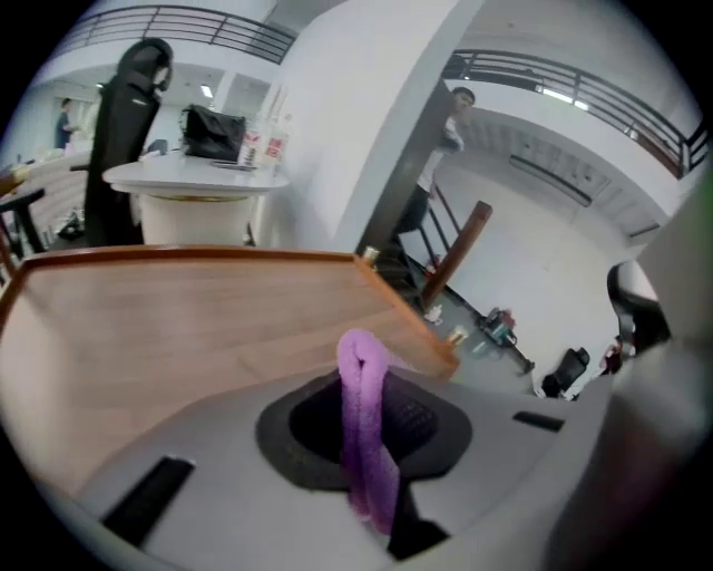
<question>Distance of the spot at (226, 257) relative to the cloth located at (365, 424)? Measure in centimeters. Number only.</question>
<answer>27.3</answer>
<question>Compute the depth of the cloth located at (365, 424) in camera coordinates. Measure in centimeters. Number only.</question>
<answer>8.7</answer>
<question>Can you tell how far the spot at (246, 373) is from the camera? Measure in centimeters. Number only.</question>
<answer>12.4</answer>
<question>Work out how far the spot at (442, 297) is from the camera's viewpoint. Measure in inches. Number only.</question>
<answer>93.5</answer>
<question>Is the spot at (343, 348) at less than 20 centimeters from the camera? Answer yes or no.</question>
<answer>Yes</answer>
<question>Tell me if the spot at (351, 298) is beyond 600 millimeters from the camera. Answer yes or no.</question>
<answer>No</answer>
